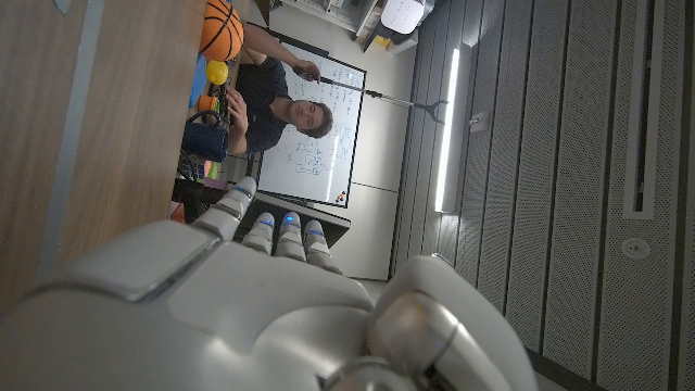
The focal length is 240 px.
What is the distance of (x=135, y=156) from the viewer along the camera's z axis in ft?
1.01

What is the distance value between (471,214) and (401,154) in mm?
1048

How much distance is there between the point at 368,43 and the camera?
228.1cm

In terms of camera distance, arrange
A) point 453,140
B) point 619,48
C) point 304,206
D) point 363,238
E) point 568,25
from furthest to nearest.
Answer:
1. point 363,238
2. point 453,140
3. point 568,25
4. point 619,48
5. point 304,206

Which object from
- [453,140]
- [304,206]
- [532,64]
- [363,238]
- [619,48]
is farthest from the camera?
[363,238]

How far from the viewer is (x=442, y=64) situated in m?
2.17

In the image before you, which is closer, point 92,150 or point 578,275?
point 92,150

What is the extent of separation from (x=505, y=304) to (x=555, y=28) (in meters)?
1.42

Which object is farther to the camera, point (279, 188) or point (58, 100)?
point (279, 188)

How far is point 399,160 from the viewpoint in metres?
2.51

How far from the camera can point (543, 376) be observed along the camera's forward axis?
1.15 meters

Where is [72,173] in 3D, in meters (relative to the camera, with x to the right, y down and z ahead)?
(-0.239, -0.023, 0.213)

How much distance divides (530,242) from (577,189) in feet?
1.03

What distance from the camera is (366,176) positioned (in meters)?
2.40

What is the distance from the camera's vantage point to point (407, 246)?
228.0 centimetres

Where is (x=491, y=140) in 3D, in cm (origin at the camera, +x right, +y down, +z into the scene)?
(98.0, -37.0, 158.8)

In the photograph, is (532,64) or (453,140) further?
(453,140)

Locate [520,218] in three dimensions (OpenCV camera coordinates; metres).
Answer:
(0.994, 0.090, 1.345)

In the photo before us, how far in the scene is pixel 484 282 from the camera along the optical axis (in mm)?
1501

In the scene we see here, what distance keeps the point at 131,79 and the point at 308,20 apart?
7.722ft

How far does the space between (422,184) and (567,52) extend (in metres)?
1.19

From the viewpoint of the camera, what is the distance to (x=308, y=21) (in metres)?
2.18

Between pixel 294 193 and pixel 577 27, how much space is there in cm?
189.7
